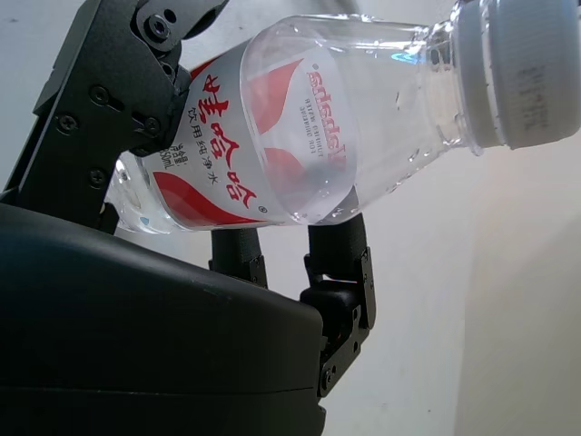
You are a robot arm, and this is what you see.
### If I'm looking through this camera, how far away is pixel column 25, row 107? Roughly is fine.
17cm

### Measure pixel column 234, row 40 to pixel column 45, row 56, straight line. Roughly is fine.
13cm

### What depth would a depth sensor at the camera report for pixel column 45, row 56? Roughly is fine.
17cm

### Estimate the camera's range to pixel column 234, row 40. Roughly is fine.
27cm

